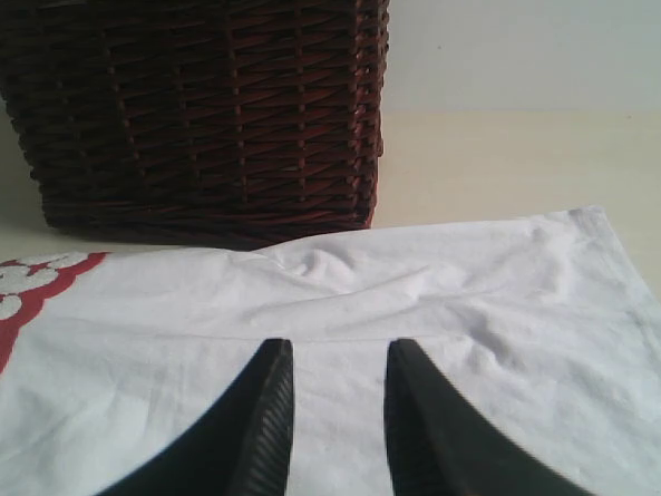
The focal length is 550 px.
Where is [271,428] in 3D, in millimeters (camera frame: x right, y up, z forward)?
(-9, -29, 89)

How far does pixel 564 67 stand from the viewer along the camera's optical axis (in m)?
0.63

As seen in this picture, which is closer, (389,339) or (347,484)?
(347,484)

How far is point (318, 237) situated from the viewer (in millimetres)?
431

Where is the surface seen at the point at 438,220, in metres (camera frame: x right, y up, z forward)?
(0.094, 0.024, 0.478)

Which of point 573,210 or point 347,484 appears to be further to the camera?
point 573,210

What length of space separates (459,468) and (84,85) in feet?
1.27

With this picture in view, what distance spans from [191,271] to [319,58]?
17.8 centimetres

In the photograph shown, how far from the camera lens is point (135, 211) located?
0.45 m

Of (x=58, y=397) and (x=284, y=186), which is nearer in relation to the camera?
(x=58, y=397)

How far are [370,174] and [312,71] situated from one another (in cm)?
9.2

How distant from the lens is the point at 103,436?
0.30 meters

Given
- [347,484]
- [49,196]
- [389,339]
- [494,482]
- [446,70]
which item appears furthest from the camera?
[446,70]

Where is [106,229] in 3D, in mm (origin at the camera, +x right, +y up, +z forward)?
(-187, 16, 464)

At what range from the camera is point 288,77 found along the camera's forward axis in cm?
36.4

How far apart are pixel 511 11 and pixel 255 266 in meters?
0.41

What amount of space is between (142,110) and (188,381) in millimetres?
191

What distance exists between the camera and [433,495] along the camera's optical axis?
75mm

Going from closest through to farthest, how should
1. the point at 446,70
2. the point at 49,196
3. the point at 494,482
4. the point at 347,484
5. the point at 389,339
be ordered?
the point at 494,482 → the point at 347,484 → the point at 389,339 → the point at 49,196 → the point at 446,70

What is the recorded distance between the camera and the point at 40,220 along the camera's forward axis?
0.49 m

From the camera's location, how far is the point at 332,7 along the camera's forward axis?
0.34m

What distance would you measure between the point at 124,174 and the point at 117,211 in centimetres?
3.7

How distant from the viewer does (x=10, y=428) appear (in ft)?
1.02
